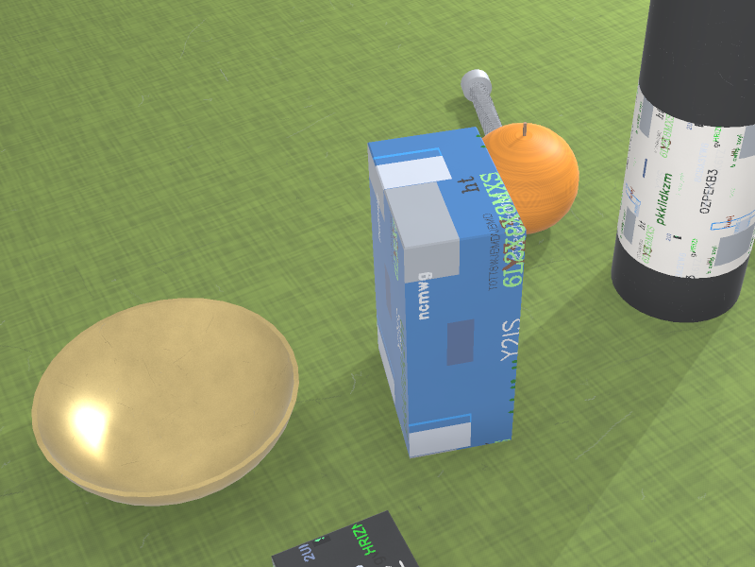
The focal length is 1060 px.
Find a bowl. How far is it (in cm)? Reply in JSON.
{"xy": [166, 401], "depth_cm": 66.8}
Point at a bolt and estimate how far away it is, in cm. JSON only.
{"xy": [481, 98], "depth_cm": 88.4}
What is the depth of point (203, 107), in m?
0.93
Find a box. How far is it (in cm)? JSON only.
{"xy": [446, 288], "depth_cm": 54.5}
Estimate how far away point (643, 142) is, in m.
0.65
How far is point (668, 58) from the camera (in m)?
0.60
